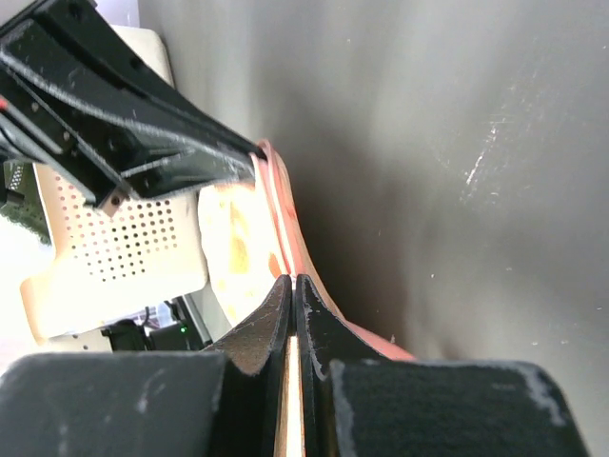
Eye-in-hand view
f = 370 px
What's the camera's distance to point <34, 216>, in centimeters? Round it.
42

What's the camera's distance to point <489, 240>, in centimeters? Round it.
14

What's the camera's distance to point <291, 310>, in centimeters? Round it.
11

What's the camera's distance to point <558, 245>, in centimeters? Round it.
12

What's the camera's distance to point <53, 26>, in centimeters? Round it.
17

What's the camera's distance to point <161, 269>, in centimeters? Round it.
44

